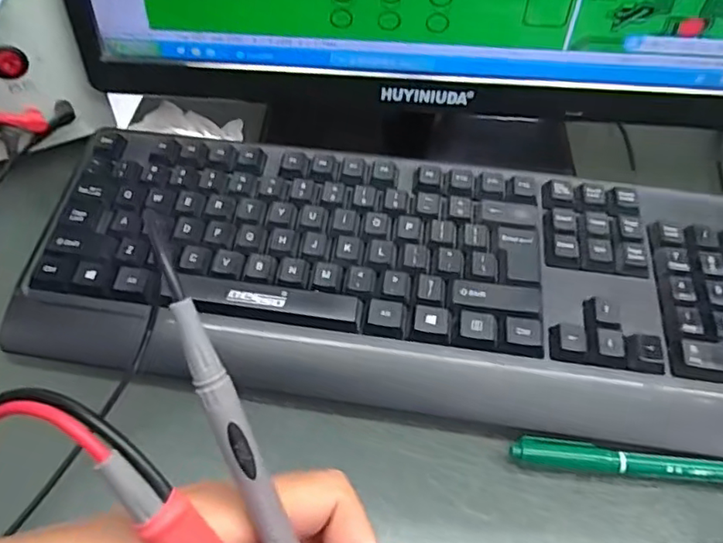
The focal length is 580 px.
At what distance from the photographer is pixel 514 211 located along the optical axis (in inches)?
13.93

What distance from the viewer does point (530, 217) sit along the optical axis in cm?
35.2

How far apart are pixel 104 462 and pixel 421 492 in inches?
7.32

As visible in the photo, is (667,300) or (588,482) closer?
(588,482)

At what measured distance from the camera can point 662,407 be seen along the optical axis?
0.30 m

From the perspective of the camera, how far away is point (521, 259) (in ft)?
1.10

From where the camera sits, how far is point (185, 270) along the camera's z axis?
32.3 centimetres

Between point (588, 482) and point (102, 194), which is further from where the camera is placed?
point (102, 194)

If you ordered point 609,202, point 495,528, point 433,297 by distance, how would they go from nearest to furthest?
point 495,528 → point 433,297 → point 609,202

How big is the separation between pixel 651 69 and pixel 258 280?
262 mm

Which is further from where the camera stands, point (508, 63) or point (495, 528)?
point (508, 63)

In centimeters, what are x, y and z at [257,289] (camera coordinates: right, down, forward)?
(-5.8, 0.9, 31.8)

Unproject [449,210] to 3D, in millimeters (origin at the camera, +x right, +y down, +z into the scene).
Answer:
(52, -37, 351)

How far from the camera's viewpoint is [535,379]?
0.31 meters

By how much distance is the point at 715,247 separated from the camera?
344 millimetres

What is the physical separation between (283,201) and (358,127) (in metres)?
0.24

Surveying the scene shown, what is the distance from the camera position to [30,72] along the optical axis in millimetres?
371

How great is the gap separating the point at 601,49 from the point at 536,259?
12.8 centimetres

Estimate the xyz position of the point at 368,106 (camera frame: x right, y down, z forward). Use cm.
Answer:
(0.6, -15.9, 55.6)

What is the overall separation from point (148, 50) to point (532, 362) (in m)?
0.30

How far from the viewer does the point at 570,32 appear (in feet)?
1.10

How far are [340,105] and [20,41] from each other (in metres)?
0.28

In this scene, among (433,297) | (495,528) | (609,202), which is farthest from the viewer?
(609,202)
